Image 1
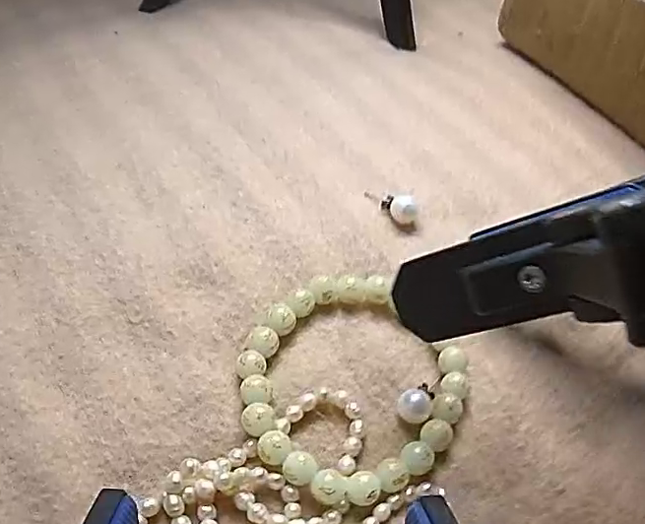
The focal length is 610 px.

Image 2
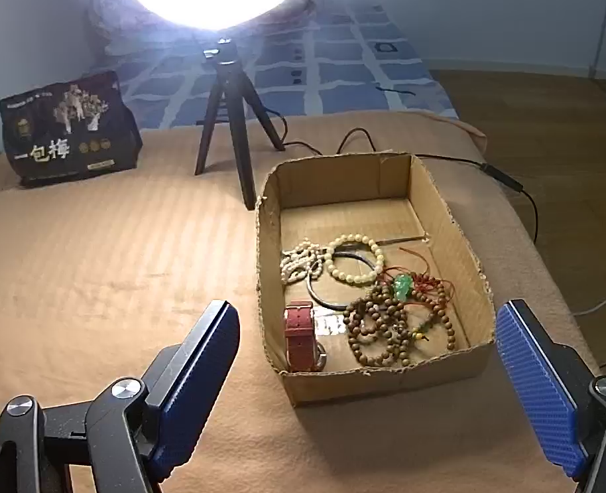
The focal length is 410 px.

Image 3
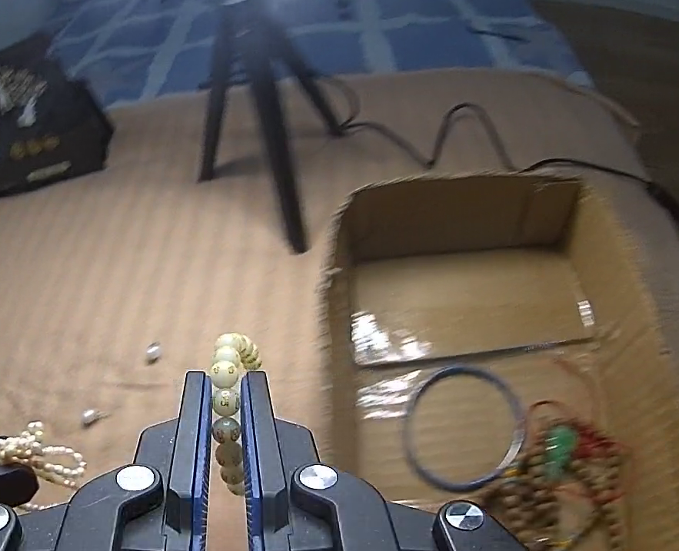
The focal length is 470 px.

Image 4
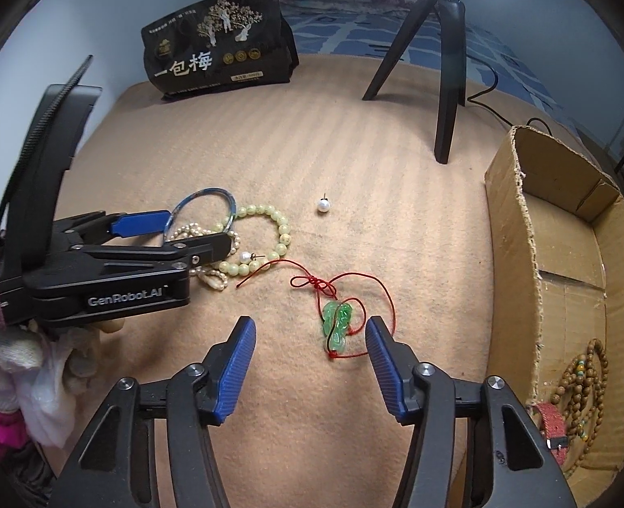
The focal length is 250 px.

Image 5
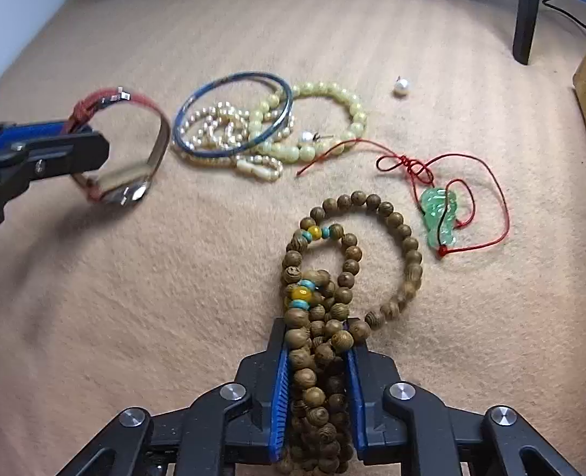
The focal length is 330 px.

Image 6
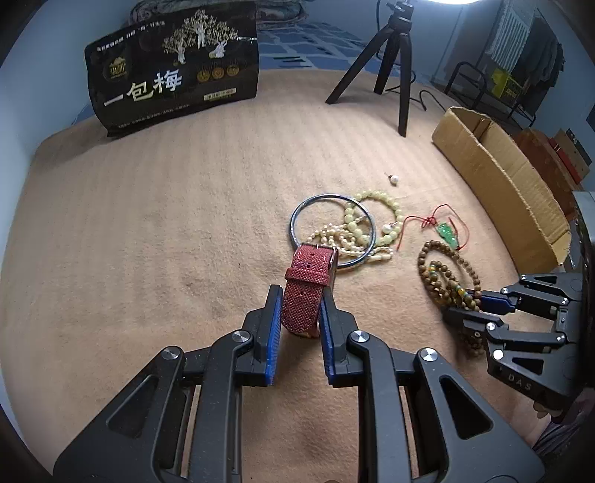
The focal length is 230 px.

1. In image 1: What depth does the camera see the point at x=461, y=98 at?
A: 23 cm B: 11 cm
A: 23 cm
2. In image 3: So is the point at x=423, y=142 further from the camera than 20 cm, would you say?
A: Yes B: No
A: Yes
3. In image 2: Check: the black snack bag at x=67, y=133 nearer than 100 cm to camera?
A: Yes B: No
A: Yes
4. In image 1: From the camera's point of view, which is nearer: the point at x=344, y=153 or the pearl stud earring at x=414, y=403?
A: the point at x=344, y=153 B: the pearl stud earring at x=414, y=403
B: the pearl stud earring at x=414, y=403
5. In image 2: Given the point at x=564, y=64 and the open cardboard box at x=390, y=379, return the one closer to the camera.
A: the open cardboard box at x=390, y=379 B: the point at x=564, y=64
A: the open cardboard box at x=390, y=379
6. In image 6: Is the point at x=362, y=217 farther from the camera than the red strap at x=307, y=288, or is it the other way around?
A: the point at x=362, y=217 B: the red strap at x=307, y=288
A: the point at x=362, y=217
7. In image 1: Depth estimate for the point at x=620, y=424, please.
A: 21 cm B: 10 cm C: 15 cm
C: 15 cm
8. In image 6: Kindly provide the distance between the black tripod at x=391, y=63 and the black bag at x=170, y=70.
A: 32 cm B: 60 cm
A: 32 cm
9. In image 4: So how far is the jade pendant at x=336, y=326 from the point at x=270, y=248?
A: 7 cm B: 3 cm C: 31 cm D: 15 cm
A: 7 cm
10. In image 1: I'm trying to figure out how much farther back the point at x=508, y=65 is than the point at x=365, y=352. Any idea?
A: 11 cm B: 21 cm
A: 11 cm
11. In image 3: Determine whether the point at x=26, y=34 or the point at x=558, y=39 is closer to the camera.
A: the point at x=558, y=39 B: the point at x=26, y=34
A: the point at x=558, y=39
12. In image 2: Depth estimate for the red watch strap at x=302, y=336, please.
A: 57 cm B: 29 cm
B: 29 cm
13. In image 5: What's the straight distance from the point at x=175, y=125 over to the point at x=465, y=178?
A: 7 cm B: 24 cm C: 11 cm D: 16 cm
D: 16 cm
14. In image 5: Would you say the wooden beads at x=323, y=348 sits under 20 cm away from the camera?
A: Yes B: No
A: Yes
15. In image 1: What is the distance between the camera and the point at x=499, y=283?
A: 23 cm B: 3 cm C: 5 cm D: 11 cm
D: 11 cm
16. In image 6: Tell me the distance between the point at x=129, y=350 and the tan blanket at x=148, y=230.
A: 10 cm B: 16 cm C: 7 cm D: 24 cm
A: 10 cm
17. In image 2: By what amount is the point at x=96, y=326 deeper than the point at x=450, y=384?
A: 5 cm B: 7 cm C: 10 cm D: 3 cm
B: 7 cm
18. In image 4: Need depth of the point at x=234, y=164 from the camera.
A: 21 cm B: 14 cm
A: 21 cm
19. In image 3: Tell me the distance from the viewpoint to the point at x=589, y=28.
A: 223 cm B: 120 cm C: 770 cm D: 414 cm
B: 120 cm
